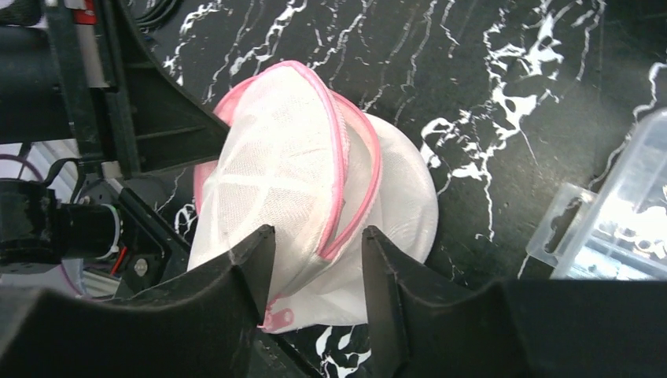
For this image, determine the depth of point (355, 87). In cm, please. Roughly is fine. Reply in plain English.
Answer:
Roughly 28 cm.
Judging by depth only, is point (267, 242) nearer to the viewer than point (311, 150)? True or false?
Answer:
true
What's the z-distance of point (292, 108) from the camera? In cm, please. Roughly is fine. Reply in plain English.
Answer:
18 cm or so.
Which object has the greater depth, point (60, 17) or point (528, 86)? Reply in plain English.
Answer:
It's point (528, 86).
What's the camera's distance to point (96, 115)? In cm, please. Roughly is fine. Reply in plain English.
Answer:
Somewhere near 17 cm.
